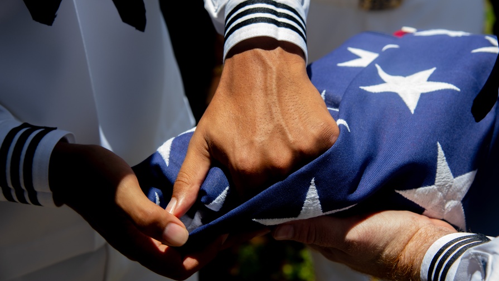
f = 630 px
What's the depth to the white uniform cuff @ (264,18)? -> 52.7 centimetres
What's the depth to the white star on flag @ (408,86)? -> 54.4 centimetres
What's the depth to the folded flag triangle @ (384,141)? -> 51.3 centimetres
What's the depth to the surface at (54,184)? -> 50.9 centimetres
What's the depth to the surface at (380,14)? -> 84.2 centimetres
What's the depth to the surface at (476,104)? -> 52.5 centimetres
